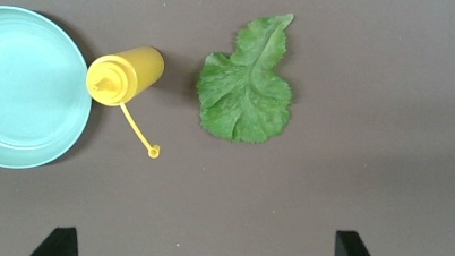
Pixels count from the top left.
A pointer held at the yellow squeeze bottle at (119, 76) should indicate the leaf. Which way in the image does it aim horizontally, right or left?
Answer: Right
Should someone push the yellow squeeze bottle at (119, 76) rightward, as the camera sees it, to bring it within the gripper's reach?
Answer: Yes
